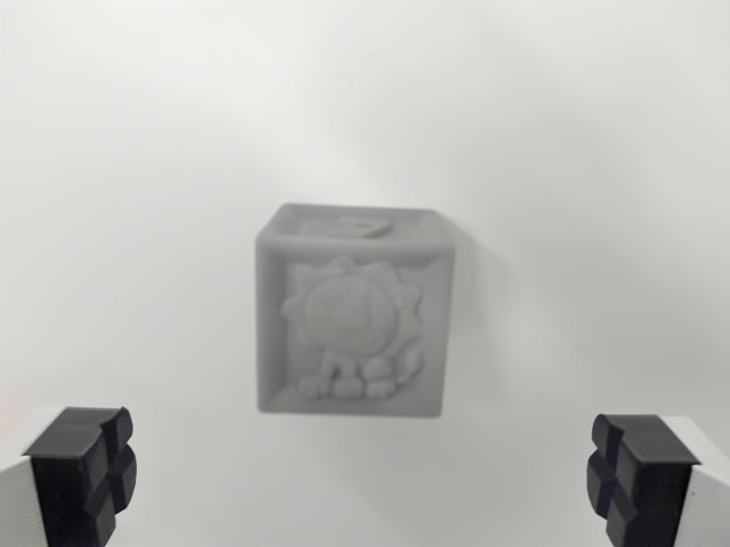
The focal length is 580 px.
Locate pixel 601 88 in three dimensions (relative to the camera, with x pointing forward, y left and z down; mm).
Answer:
(194, -76, -62)

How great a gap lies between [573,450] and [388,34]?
17.2 centimetres

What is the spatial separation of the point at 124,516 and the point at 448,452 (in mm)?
136

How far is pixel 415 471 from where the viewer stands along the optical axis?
0.235 m

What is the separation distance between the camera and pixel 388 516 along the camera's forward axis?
241mm

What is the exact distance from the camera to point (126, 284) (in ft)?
0.696

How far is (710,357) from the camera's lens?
8.73 inches

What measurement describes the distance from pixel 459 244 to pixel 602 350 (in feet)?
0.229

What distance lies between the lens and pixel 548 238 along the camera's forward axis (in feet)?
0.683

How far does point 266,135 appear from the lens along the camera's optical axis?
0.647ft

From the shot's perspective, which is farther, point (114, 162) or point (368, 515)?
point (368, 515)

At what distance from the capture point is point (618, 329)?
0.716 ft

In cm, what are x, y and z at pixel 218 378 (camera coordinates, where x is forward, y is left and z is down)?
(22.3, 6.0, 4.0)

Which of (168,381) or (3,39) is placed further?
(168,381)

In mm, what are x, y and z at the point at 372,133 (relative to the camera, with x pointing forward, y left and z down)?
(197, 1, -48)

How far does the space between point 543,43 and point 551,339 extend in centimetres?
10.5

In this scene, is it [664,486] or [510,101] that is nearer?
[664,486]

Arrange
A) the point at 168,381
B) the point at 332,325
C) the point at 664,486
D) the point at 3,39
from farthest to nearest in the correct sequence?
the point at 168,381, the point at 3,39, the point at 332,325, the point at 664,486

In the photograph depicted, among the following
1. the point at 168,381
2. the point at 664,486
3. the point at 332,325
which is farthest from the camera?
the point at 168,381

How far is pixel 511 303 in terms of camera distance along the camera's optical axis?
0.706 feet

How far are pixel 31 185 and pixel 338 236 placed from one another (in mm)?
118

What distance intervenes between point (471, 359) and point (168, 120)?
13.9 centimetres

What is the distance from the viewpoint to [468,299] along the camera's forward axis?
21.4cm
